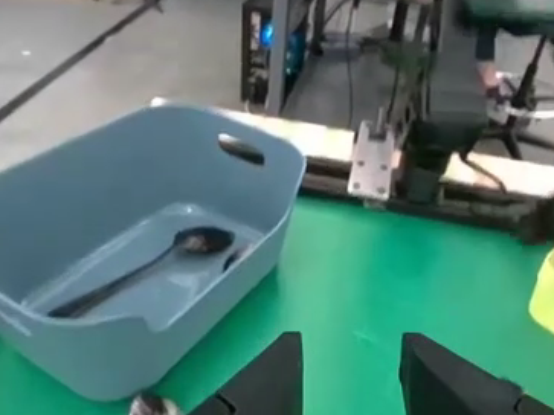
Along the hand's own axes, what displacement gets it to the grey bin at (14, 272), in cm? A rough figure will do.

left: 26, down: 9, forward: 29

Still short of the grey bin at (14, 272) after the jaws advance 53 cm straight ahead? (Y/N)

N

